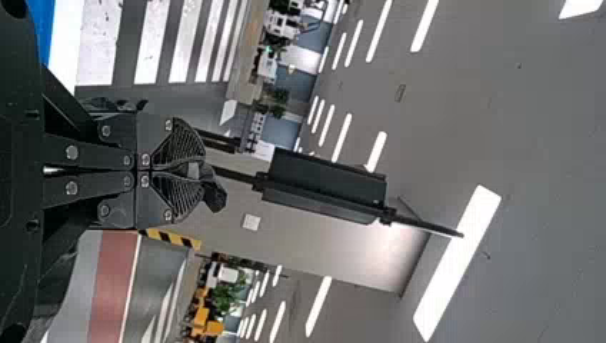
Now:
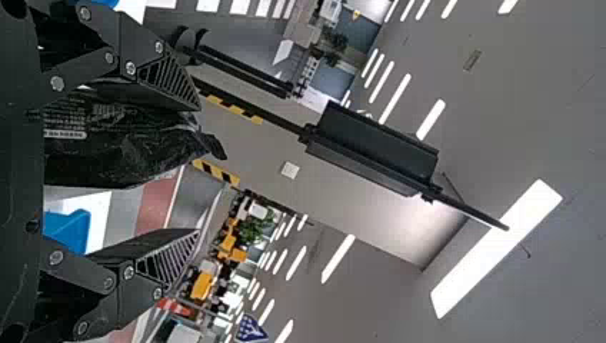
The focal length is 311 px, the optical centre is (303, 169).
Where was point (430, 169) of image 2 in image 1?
[382, 193]
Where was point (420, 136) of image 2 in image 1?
[370, 167]
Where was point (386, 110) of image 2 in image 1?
[336, 150]
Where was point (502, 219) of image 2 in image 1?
[458, 228]
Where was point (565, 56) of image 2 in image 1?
[471, 79]
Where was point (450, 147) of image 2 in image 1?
[399, 173]
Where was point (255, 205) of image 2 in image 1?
[224, 269]
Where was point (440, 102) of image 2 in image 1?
[382, 133]
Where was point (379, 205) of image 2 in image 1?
[346, 240]
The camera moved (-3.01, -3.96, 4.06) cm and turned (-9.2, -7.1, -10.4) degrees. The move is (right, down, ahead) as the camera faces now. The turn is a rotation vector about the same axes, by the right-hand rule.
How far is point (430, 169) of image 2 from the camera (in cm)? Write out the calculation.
Same point in image 1: (382, 193)
Lens distortion: small
With the camera's turn undone = (382, 193) rotated by (9.2, 7.1, 10.4) degrees = (423, 161)
Parallax in y = 161 − 169 = -8 px, too small to triangulate
Depth by eye ≈ 172.4 cm
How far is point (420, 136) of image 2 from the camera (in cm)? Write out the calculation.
Same point in image 1: (370, 167)
Lens distortion: small
With the camera's turn undone = (370, 167) rotated by (9.2, 7.1, 10.4) degrees = (416, 132)
Parallax in x = 416 − 420 = -4 px, too small to triangulate
Depth by eye ≈ 418.4 cm
